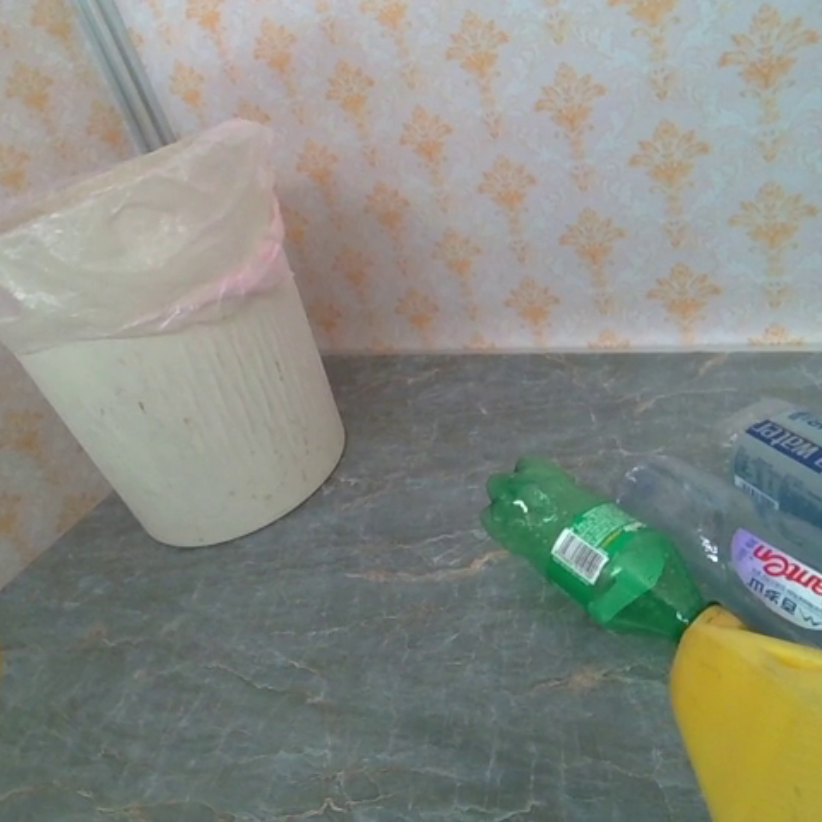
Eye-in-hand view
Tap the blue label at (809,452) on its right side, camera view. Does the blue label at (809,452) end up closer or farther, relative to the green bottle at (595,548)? Closer.
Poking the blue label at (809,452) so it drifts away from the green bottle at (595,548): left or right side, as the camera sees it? Left.
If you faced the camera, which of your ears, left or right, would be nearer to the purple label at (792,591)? Left.
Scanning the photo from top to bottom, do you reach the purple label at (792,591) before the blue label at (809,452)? No.
